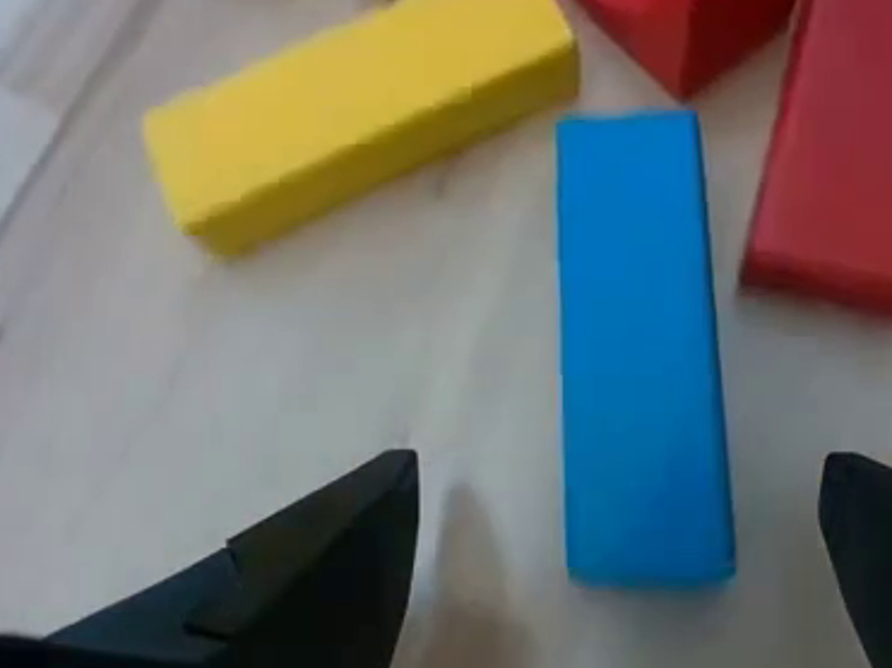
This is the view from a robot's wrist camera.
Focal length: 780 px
Query: Moving the red block @ (845, 246) toward the blue block @ (647, 464): is that a move to the left or to the right in this view?
A) left
B) right
Result: A
Query: In terms of width, is the blue block @ (647, 464) smaller than 5 centimetres?
A) Yes
B) No
Result: A
Query: The red block @ (845, 246) remains still. In the picture, must the blue block @ (647, 464) travel down or up to get to it?
A) up
B) down
Result: A
